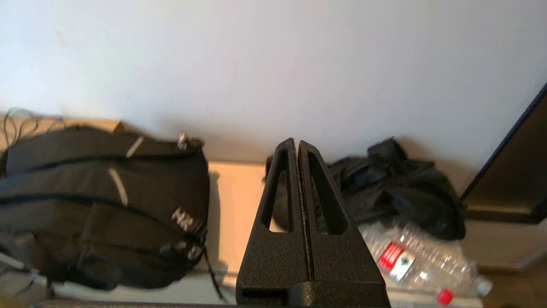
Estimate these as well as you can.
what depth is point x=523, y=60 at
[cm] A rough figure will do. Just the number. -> 55
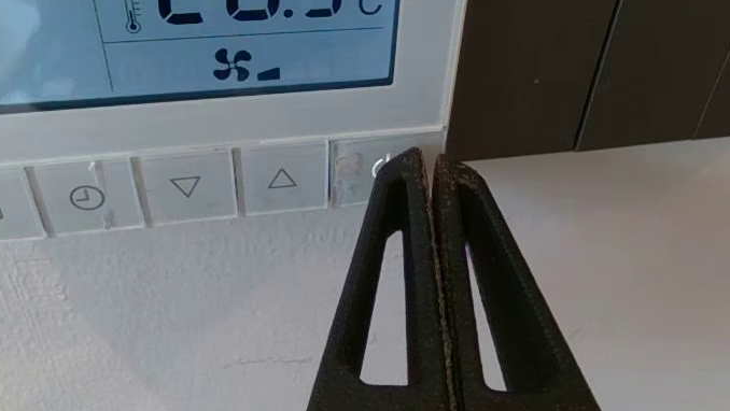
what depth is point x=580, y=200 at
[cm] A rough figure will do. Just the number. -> 17
